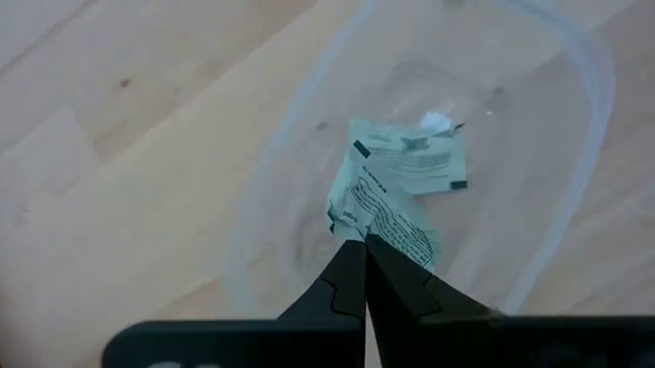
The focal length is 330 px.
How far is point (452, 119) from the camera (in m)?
0.154
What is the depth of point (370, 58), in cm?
16.3
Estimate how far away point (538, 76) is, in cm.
15.1
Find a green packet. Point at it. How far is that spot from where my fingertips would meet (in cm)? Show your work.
Where the fingertips would meet: pixel (360, 245), depth: about 11.0 cm
Green packet: pixel (420, 153), depth: about 15.1 cm
Ahead = object depth - fingertip depth = 15.1 - 11.0 = 4.1 cm
Right of the fingertips: about 3.1 cm
Down from the fingertips: about -3.4 cm
Straight-line distance = sqrt(ahead^2 + right^2 + down^2) = sqrt(4.1^2 + 3.1^2 + (-3.4)^2) = 6.2 cm
